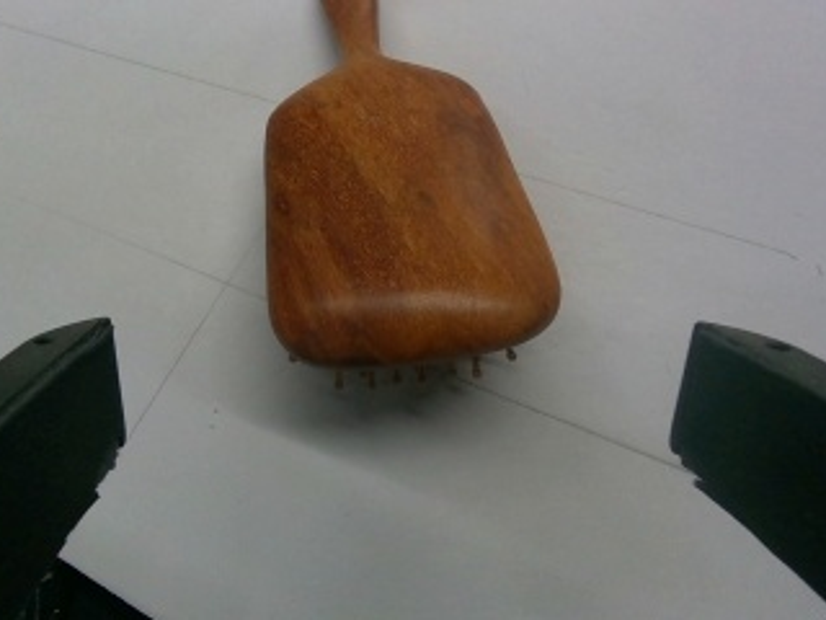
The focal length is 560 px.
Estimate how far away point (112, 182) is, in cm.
24.9
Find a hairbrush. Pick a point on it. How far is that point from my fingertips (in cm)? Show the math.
Where the fingertips would meet: pixel (386, 342), depth ≈ 11.2 cm
Hairbrush: pixel (403, 218), depth ≈ 16.3 cm
Ahead = object depth − fingertip depth = 16.3 − 11.2 = 5.1 cm
Right of the fingertips ≈ 0.9 cm
Down from the fingertips ≈ -3.3 cm
Distance = √(ahead² + right² + down²) = √(5.1² + 0.9² + (-3.3)²) = 6.1 cm
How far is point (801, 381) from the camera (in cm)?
7.1
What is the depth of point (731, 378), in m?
0.08
